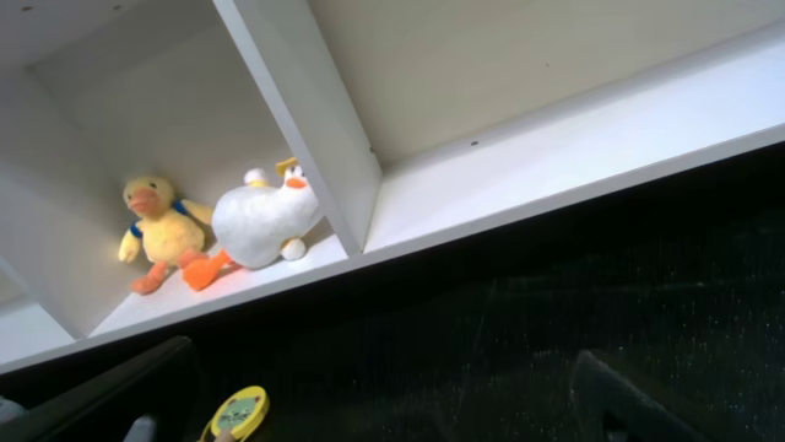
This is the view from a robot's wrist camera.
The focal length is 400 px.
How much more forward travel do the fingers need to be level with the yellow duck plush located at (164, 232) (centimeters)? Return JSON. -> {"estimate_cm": 32}
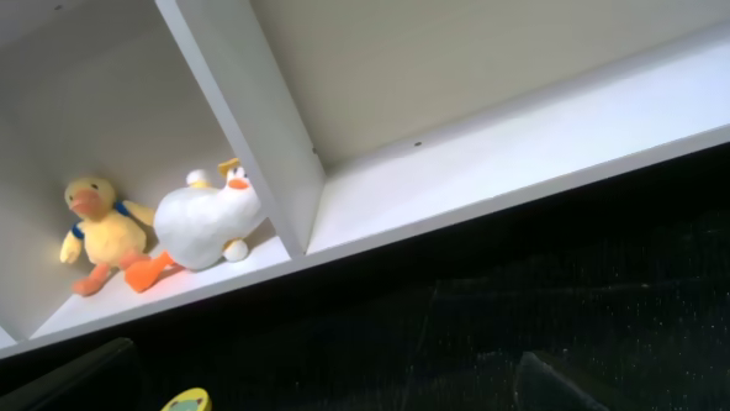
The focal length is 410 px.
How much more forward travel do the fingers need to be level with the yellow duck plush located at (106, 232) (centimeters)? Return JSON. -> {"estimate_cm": 32}
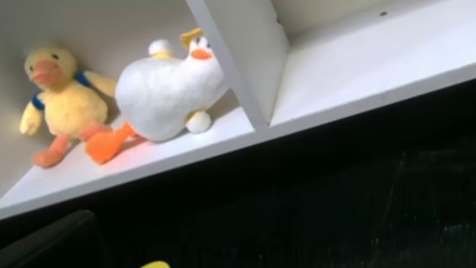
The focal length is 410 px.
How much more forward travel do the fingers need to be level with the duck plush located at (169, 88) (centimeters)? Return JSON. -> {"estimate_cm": 24}
